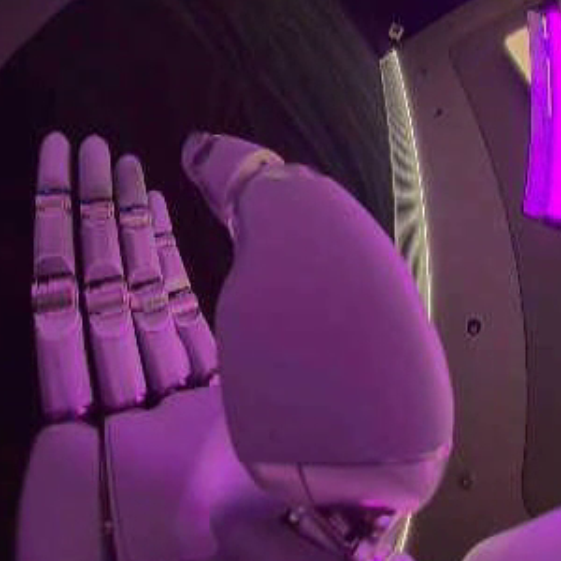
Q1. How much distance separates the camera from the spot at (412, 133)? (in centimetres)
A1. 192.0 centimetres.

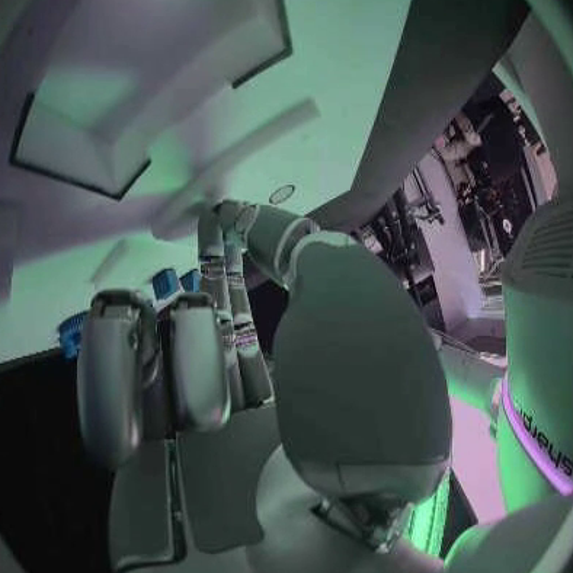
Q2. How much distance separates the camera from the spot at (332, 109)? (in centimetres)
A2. 9.1 centimetres.

